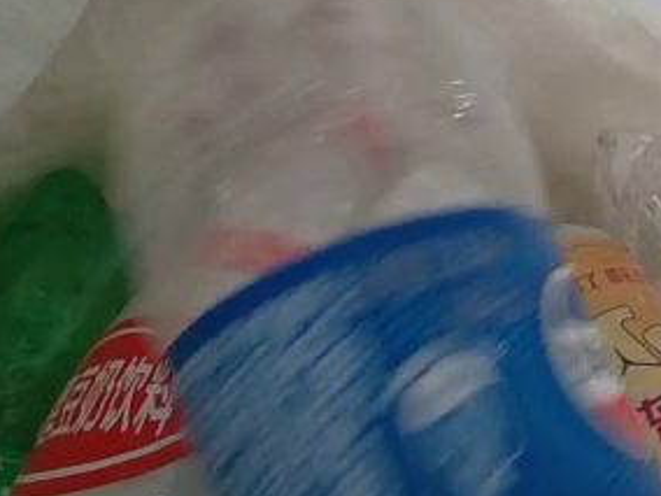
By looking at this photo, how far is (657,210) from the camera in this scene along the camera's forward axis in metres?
0.199

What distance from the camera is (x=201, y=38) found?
0.159 m

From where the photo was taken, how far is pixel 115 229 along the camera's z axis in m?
0.206

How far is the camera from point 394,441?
0.370 ft

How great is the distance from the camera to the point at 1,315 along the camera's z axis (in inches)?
7.75

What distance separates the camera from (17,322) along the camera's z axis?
19.5 centimetres

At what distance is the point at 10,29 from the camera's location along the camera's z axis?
5.12 inches

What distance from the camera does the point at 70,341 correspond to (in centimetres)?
19.4

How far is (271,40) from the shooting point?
157 millimetres
